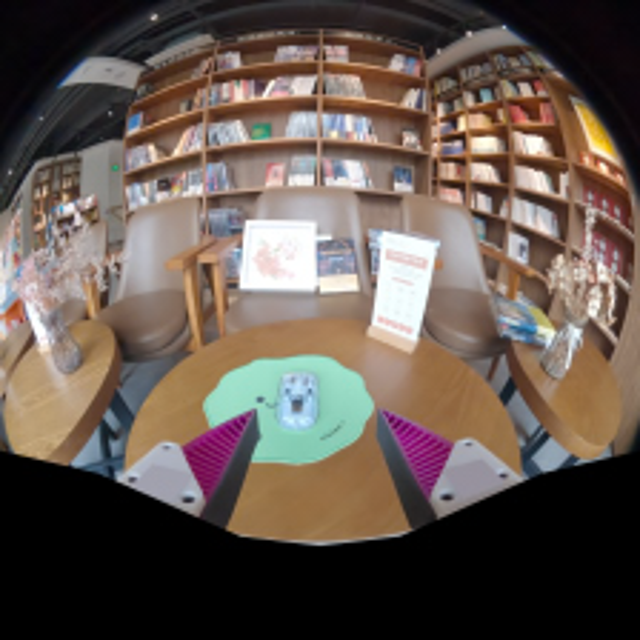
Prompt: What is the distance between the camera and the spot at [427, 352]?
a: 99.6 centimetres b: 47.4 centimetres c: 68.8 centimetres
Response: b

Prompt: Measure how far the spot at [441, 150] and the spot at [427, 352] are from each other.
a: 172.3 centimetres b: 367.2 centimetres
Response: b

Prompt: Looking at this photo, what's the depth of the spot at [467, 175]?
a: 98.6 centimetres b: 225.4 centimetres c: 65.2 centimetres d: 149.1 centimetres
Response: b

